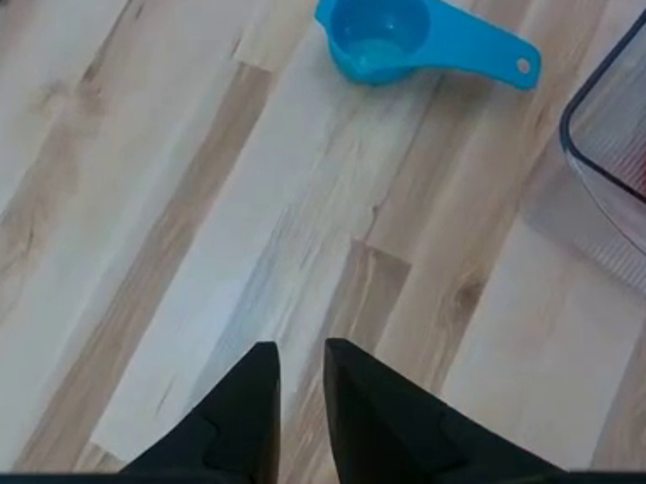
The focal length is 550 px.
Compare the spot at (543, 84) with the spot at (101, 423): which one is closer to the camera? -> the spot at (101, 423)
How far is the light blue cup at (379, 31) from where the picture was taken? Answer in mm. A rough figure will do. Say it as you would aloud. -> three hundred seventy-two millimetres
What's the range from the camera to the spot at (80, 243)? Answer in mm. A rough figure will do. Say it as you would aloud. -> three hundred forty-eight millimetres
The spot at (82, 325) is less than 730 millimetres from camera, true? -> yes
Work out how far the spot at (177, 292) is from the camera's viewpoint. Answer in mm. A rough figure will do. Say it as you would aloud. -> three hundred forty-one millimetres
